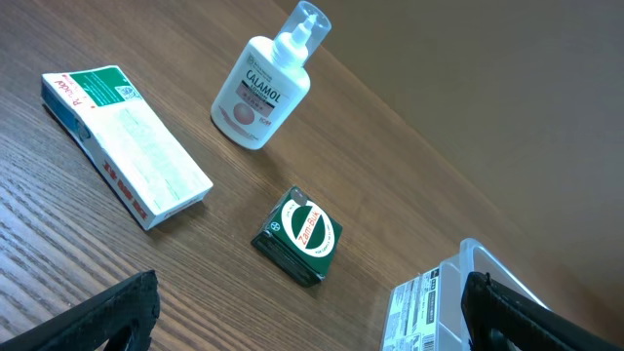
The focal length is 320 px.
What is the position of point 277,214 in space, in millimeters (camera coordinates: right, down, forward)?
(-28, 30, 255)

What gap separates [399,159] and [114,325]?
479 mm

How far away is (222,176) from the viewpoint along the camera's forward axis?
10.89 inches

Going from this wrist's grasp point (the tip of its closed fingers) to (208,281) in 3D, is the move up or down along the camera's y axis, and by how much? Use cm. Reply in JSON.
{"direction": "down", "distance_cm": 3.9}

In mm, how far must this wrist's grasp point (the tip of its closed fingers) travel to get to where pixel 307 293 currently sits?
178

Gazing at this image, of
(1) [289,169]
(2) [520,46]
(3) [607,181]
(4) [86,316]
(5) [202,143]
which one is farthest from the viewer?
(3) [607,181]

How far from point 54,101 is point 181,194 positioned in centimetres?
10.2

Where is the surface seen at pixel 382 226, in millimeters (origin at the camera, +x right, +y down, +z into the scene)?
(84, 60, 378)

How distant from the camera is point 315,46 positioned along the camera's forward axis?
9.85 inches

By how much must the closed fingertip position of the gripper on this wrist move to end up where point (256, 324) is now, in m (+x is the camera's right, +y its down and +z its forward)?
(-0.038, 0.070, 0.126)

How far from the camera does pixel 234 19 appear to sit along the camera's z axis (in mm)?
446

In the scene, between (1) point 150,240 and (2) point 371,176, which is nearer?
(1) point 150,240

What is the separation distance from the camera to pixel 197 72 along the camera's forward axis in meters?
0.334

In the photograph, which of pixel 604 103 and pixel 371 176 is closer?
pixel 371 176

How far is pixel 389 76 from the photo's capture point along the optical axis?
57.9cm

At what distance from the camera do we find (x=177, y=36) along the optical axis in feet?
1.138

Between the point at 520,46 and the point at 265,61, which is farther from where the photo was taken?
the point at 520,46

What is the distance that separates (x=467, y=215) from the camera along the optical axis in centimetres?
54.7

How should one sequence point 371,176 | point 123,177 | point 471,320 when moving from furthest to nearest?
point 371,176
point 123,177
point 471,320

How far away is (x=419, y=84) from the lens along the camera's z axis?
0.573 meters

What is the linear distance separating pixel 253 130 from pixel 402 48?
0.375 m

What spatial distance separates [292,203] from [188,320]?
0.118m

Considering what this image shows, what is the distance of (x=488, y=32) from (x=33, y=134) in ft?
1.907

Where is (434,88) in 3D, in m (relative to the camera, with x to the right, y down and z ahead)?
(0.219, -0.159, 0.568)

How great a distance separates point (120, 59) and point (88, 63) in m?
0.029

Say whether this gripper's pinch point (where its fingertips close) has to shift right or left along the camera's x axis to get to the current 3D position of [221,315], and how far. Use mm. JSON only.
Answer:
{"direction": "left", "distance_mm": 60}

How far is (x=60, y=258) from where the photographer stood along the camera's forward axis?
0.575 ft
